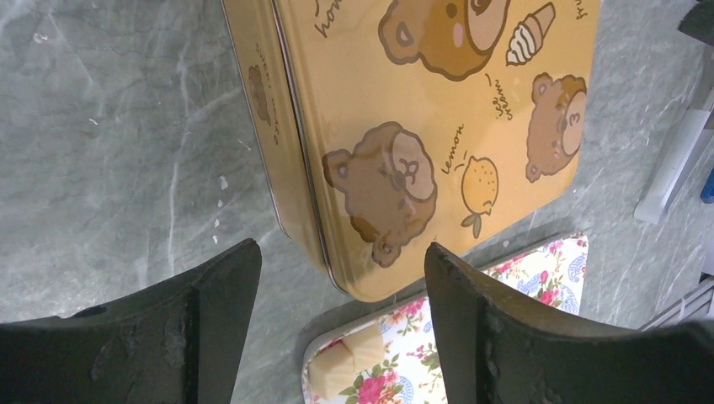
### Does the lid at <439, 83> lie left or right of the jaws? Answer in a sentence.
With respect to the fingers, the lid at <439, 83> is located on the right.

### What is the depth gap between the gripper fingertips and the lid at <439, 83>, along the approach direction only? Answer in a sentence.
In the gripper's forward direction, the gap from the tips to the lid at <439, 83> measures 5.9 cm.

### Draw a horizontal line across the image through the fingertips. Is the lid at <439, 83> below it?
No.

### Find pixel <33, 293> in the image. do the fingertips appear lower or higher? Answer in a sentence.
In the image, the fingertips appear higher than pixel <33, 293>.

